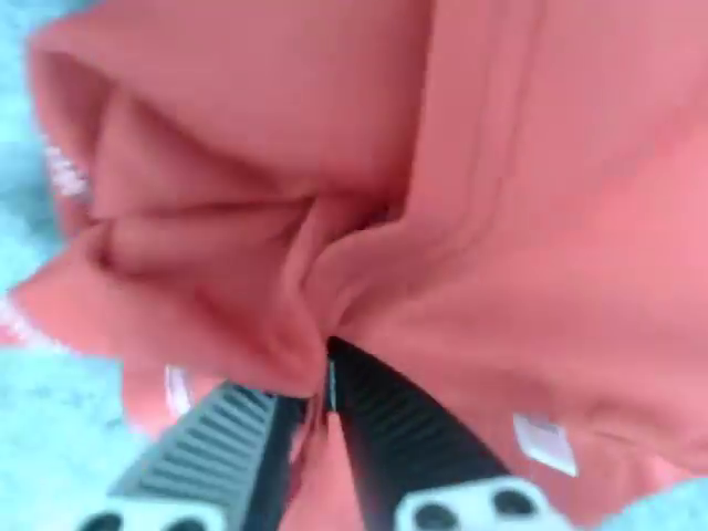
Camera distance of the spot at pixel x=262, y=404?
A) 0.056 m B) 0.101 m
B)
Camera distance of the spot at pixel x=225, y=431?
A) 0.093 m B) 0.059 m
A)
Camera distance of the spot at pixel x=229, y=505?
A) 0.142 m B) 0.077 m
B)
Camera distance of the spot at pixel x=489, y=496?
A) 0.075 m B) 0.136 m C) 0.249 m
A)
Camera distance of the spot at pixel x=441, y=454?
A) 0.192 m B) 0.041 m C) 0.019 m D) 0.088 m
D)
Camera distance of the spot at pixel x=391, y=511?
A) 0.115 m B) 0.170 m C) 0.078 m
C)
